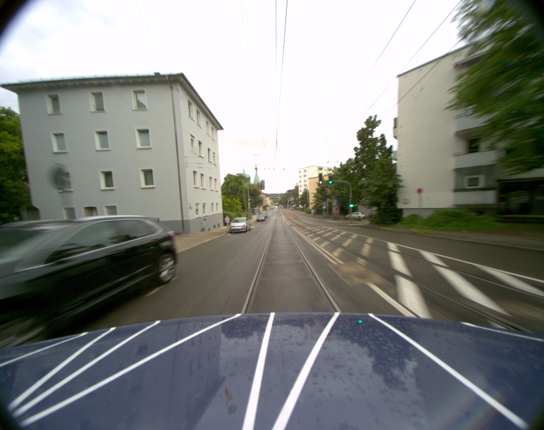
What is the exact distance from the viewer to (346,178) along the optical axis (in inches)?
1079

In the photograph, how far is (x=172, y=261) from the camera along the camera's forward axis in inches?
196

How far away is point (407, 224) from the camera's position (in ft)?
54.9

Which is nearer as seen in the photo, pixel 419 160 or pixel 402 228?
pixel 402 228

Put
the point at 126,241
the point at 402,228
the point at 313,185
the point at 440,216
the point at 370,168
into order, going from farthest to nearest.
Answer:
the point at 313,185
the point at 370,168
the point at 402,228
the point at 440,216
the point at 126,241

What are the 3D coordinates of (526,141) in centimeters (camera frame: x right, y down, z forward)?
(886, -264, 667)

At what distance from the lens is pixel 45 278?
2.30 meters

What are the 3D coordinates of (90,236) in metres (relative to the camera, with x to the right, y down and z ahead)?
(-2.99, 0.32, 3.13)

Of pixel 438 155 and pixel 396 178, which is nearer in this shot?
pixel 438 155

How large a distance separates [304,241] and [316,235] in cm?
331

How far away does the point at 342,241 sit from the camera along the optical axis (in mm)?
10519

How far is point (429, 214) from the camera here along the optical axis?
17.0m

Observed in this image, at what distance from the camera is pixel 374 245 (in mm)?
8903

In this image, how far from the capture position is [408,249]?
8.05 metres

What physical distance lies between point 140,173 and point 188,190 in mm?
4182

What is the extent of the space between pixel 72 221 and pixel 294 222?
26.2 m

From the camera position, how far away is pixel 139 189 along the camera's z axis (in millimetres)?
16294

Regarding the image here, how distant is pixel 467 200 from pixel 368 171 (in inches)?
461

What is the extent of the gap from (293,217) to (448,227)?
3598cm

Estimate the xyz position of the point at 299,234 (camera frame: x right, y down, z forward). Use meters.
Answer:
(1.98, 1.32, 14.21)

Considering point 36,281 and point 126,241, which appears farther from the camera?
point 126,241

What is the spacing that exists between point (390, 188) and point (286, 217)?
1277 inches

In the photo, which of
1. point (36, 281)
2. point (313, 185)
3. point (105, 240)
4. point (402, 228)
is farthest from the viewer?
point (313, 185)
